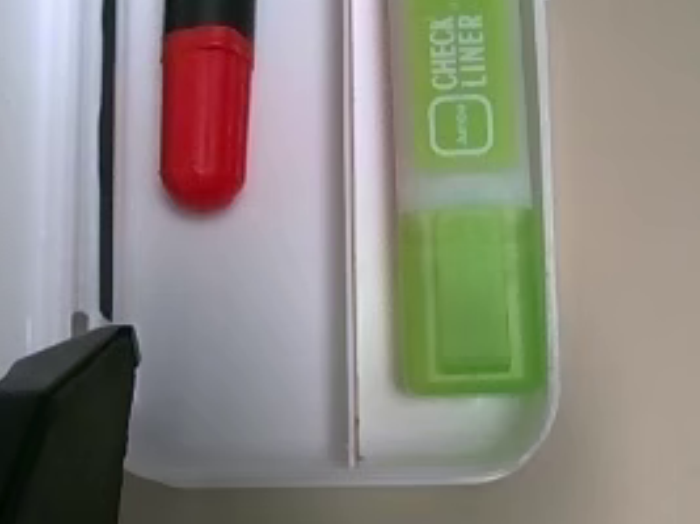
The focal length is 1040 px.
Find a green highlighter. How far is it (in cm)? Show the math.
Location: (470, 234)
Edge pixels: (394, 114), (525, 110)
Size in the image = sqrt((525 - 394)^2 + (114 - 110)^2) = 131 px
Physical size ≈ 2.4 cm
Distance from the camera = focal length * physical size / size in the image = 1040 * 2.4 / 131 = 19.1 cm
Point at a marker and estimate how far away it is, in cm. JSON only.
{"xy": [208, 171], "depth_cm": 18.7}
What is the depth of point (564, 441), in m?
0.192
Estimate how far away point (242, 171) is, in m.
0.193
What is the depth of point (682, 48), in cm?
20.3
